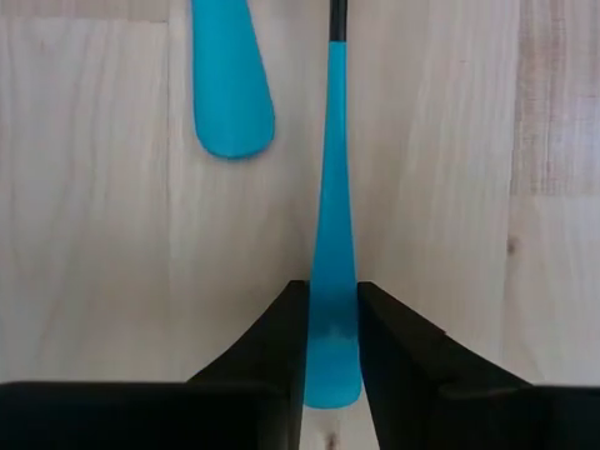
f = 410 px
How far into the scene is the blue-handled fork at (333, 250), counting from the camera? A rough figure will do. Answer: The distance from the camera to the blue-handled fork at (333, 250) is 9 cm.
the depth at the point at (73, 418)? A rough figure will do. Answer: In this image, the depth of the point at (73, 418) is roughly 3 cm.
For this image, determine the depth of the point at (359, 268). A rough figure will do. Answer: The range from the camera to the point at (359, 268) is 9 cm.
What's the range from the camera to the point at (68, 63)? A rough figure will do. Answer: The point at (68, 63) lies at roughly 8 cm from the camera.
